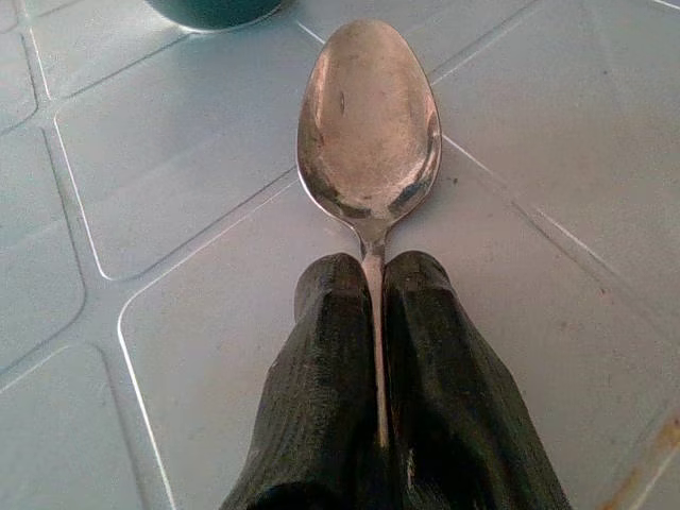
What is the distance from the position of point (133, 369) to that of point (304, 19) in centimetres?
15.1

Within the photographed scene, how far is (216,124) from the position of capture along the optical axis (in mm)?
149

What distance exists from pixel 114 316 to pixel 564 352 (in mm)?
109

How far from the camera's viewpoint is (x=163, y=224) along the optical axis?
126mm

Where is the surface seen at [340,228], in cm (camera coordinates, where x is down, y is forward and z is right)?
(-0.6, 11.9, 0.0)

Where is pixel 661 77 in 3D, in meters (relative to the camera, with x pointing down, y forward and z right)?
(-0.053, 0.132, 0.098)

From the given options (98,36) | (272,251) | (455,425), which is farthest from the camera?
(98,36)

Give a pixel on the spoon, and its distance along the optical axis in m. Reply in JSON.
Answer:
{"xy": [368, 128], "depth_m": 0.124}

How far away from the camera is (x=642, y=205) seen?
10.9 cm

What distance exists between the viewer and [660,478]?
0.079 meters

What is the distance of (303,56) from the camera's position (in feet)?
0.537

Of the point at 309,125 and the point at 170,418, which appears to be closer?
the point at 170,418

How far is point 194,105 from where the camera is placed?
6.19 inches

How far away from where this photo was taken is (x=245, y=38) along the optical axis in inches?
7.03

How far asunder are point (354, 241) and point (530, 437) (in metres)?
0.069

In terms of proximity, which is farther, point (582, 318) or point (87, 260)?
point (87, 260)

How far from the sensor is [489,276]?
104 millimetres

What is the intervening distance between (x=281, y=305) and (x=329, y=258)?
17 millimetres
